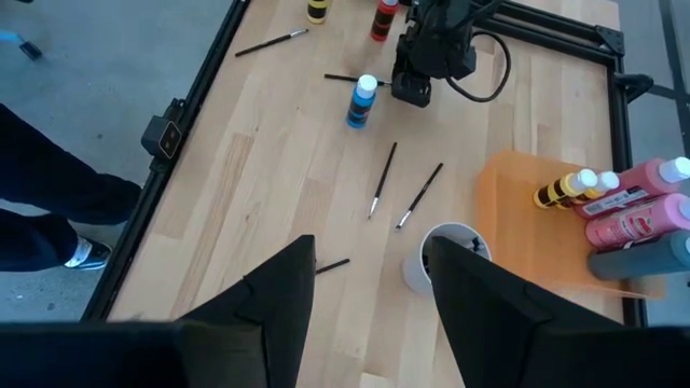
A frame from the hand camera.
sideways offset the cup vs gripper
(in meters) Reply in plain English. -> In the left-right direction, the cup is displaced from the claw by 0.122 meters right.
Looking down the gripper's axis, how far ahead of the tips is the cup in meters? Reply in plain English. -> The axial distance from the jaws to the cup is 0.279 meters.
